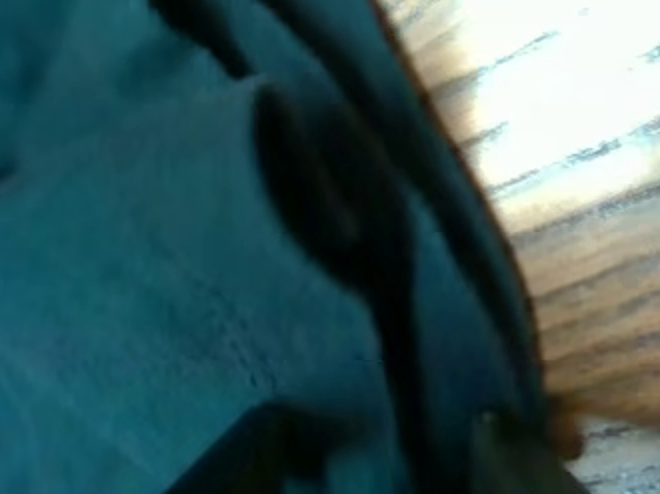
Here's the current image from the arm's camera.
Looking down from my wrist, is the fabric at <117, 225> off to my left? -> Yep
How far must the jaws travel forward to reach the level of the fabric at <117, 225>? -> 0.031 m
